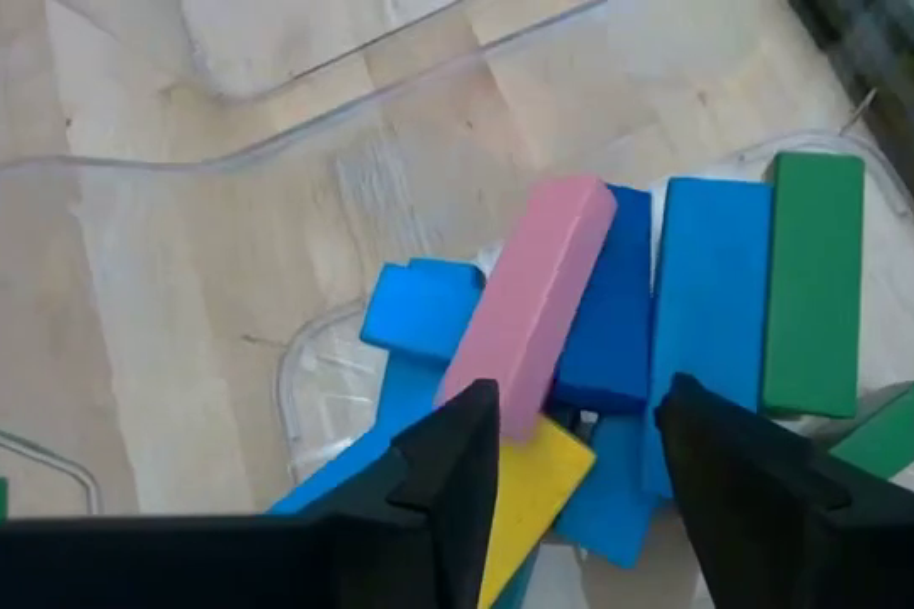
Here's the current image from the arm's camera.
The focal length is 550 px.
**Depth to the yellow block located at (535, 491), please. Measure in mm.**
150 millimeters from the camera.

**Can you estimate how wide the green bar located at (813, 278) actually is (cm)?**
Looks like 2.5 centimeters.

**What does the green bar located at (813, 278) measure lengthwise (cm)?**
About 7.7 centimeters.

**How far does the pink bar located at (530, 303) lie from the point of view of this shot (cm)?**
14.5 centimeters.

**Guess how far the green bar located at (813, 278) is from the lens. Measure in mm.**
The depth is 154 millimeters.

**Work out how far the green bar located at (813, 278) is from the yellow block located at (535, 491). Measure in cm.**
It's about 9.8 centimeters.

